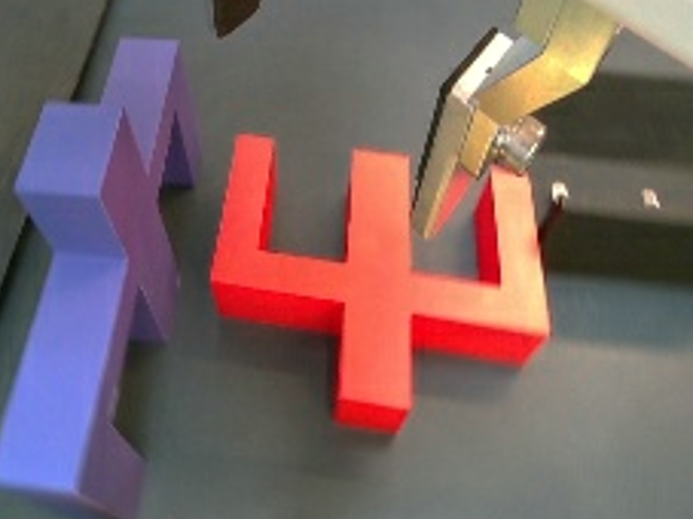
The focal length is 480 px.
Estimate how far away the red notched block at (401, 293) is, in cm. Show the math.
True span ≈ 15.4 cm
Opposite edges: (215, 266), (547, 315)
Apparent span = √((547 - 215)² + (315 - 266)²) = 336 px
Distance from the camera = focal length × true span / apparent span = 480 × 15.4 / 336 = 22.0 cm
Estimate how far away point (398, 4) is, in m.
0.352
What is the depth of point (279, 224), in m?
0.272
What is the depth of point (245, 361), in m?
0.238
